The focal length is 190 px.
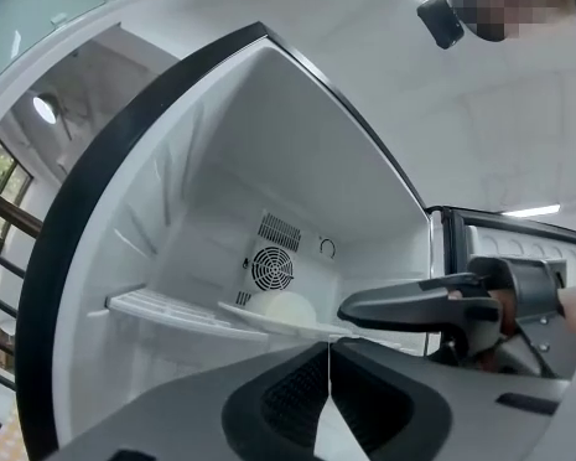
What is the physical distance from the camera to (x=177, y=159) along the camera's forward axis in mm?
130

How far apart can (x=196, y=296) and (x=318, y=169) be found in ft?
0.846

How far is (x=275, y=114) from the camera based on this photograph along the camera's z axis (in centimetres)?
21.2

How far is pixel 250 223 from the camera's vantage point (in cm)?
33.0

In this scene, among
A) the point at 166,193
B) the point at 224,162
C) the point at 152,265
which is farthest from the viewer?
the point at 224,162

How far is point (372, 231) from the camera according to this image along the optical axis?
0.370 m

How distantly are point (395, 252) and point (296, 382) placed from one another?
1.082 ft

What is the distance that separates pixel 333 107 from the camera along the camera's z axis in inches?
7.35

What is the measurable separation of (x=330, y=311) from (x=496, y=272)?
34.5cm

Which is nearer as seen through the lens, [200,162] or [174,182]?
[174,182]

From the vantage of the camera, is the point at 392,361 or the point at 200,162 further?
the point at 200,162

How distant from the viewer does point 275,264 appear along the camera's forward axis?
333 millimetres

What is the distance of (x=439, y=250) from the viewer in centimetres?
26.0

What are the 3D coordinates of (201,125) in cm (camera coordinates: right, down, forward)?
(-7.0, -8.3, 14.0)

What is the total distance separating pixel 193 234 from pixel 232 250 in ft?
0.208

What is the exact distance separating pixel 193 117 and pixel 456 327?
0.212 metres

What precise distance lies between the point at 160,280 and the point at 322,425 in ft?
1.118

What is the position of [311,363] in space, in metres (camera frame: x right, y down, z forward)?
(0.010, 0.067, 0.079)

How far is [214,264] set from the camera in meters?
0.282

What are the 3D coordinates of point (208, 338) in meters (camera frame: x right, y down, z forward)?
(-0.126, 0.160, 0.253)

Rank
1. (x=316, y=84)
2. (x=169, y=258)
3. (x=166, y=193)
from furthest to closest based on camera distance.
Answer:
(x=169, y=258)
(x=316, y=84)
(x=166, y=193)

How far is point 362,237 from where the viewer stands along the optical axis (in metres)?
0.399

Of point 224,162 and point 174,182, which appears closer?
point 174,182
